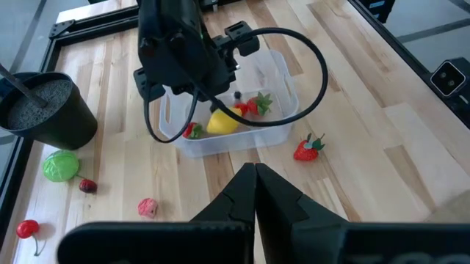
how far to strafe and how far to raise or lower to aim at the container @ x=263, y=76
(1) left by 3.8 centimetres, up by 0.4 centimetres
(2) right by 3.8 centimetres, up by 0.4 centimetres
(2) right by 3.8 centimetres, up by 0.4 centimetres
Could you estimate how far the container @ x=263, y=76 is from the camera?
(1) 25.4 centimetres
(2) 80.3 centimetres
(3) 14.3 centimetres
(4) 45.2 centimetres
(4) 45.2 centimetres
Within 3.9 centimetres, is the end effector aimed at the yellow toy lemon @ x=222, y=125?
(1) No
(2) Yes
(1) No
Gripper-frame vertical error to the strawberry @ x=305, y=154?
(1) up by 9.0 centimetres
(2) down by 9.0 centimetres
(2) down by 9.0 centimetres
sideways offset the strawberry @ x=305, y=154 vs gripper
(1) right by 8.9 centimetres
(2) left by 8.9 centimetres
(1) right by 8.9 centimetres
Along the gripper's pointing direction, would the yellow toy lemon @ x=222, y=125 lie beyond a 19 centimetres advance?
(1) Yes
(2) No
(1) Yes
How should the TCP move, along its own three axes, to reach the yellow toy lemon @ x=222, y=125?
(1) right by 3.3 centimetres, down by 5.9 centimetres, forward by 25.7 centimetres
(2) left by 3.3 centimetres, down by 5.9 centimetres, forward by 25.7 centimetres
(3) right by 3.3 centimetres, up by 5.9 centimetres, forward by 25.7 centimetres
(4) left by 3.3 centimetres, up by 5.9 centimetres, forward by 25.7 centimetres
(2) left by 3.3 centimetres, down by 5.9 centimetres, forward by 25.7 centimetres
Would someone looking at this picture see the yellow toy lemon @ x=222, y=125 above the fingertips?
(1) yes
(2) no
(1) yes
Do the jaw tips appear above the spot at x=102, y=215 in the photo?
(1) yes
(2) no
(1) yes
